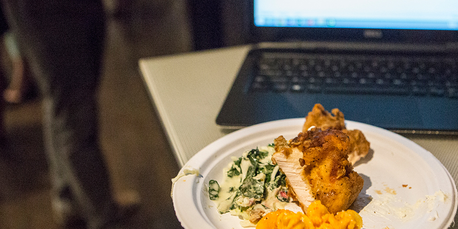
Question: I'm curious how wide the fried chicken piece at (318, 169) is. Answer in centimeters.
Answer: 6.9 centimeters

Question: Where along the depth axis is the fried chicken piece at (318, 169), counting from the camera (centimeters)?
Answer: 41.2 centimeters

